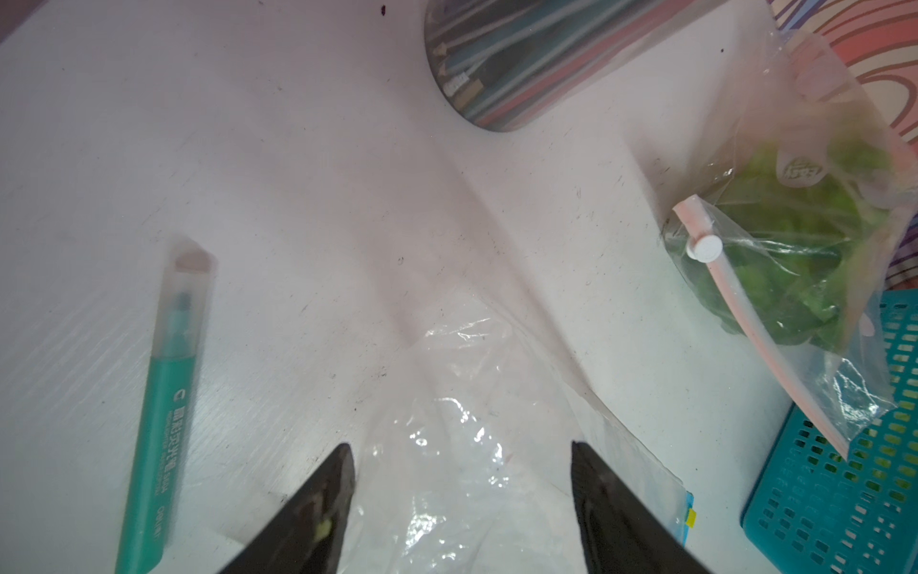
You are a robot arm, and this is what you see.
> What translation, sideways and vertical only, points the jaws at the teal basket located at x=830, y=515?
32.6 cm to the right, 21.2 cm down
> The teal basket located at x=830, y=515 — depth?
28.3 cm
